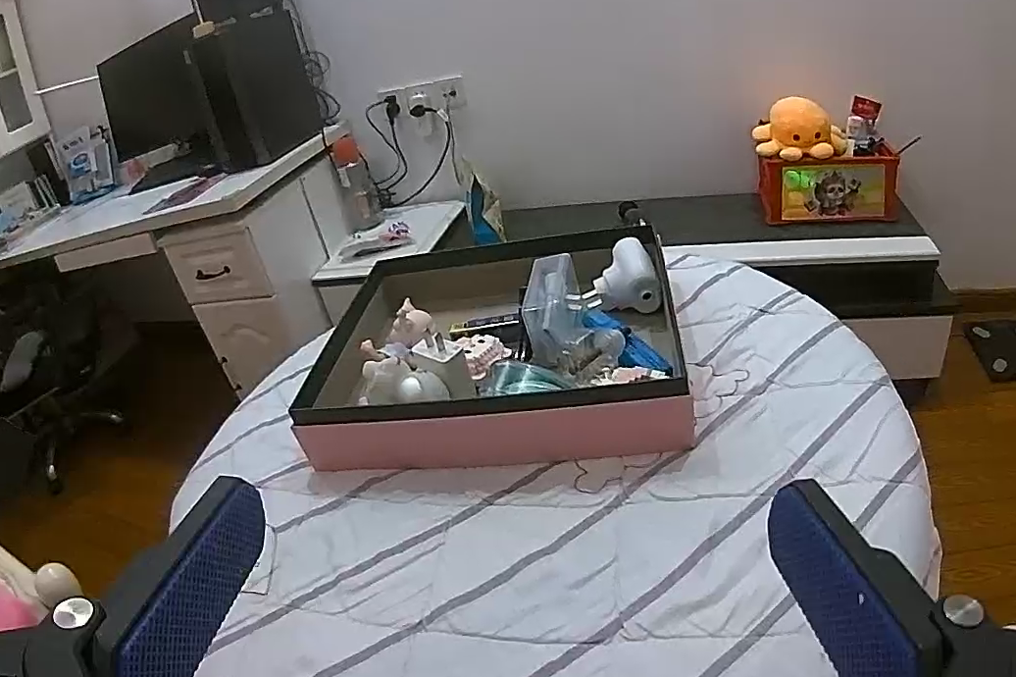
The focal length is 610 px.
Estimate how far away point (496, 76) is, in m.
1.464
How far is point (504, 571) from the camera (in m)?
0.328
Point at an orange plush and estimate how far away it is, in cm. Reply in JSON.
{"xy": [798, 130], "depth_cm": 115.4}
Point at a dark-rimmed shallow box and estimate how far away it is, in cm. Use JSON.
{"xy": [461, 285], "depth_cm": 59.9}
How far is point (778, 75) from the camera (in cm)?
129.0
